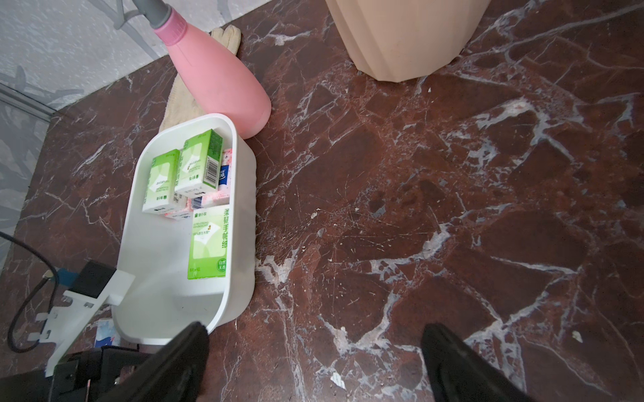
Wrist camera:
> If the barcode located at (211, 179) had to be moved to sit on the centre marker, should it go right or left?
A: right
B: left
A
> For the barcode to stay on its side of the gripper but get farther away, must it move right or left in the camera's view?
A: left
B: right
A
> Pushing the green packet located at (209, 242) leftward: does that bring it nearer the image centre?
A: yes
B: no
B
